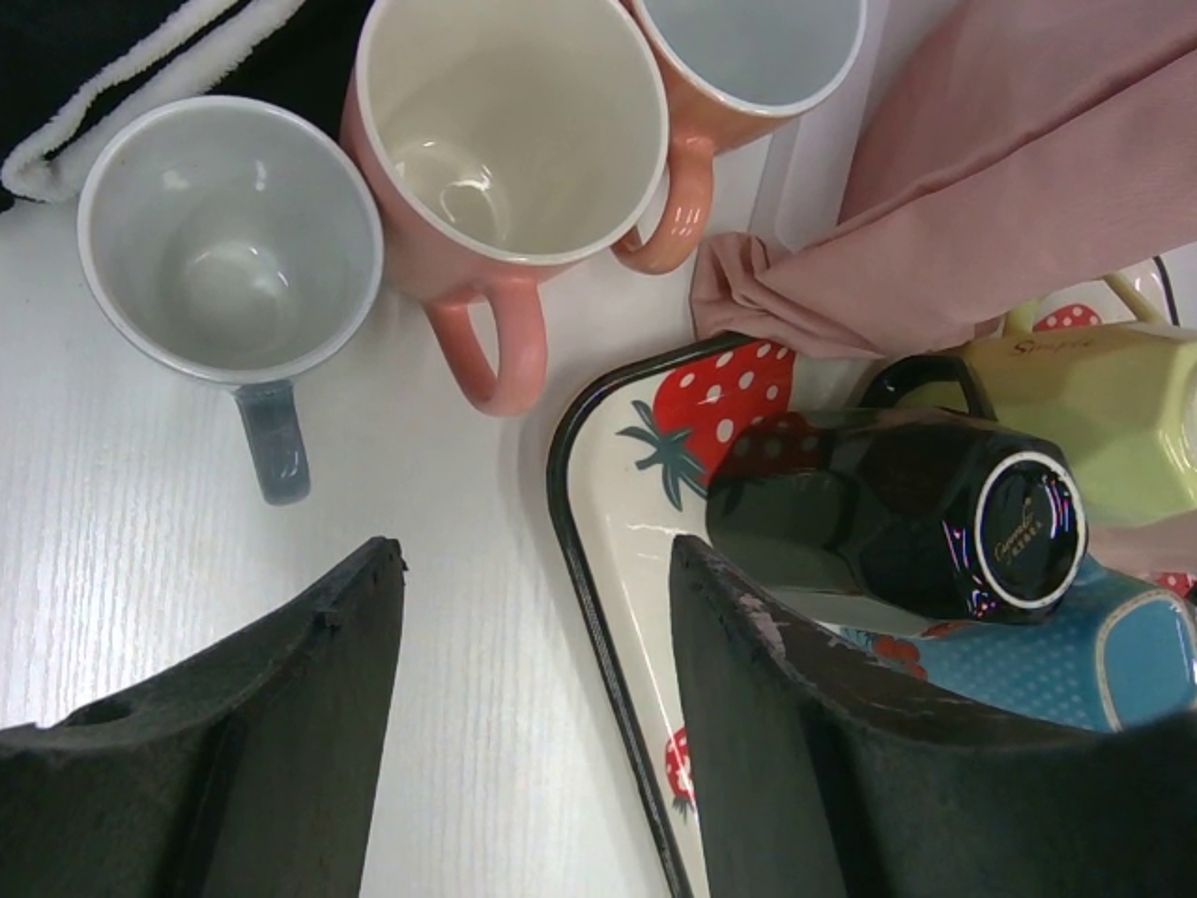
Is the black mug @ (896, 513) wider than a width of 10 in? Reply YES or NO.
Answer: NO
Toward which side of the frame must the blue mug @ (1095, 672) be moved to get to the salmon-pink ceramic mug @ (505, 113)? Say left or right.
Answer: Left
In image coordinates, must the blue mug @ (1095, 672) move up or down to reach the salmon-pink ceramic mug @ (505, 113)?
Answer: Up
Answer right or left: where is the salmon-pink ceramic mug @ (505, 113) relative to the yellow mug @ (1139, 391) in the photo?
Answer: Left
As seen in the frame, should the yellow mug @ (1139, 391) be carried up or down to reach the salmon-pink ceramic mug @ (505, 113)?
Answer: Up
